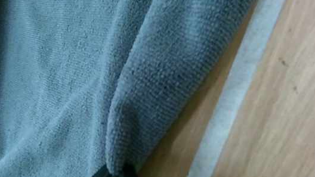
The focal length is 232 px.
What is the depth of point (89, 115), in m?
0.15
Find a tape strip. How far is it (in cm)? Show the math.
Position in the image: (232, 103)
Edges: (223, 88), (244, 97)
Span in the image = √((244 − 223)² + (97 − 88)²) = 23 px
True span ≈ 1.1 cm
Distance from the camera = focal length × true span / span in the image = 232 × 1.1 / 23 = 11.1 cm
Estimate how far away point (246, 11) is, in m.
0.11
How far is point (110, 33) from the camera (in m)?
0.14
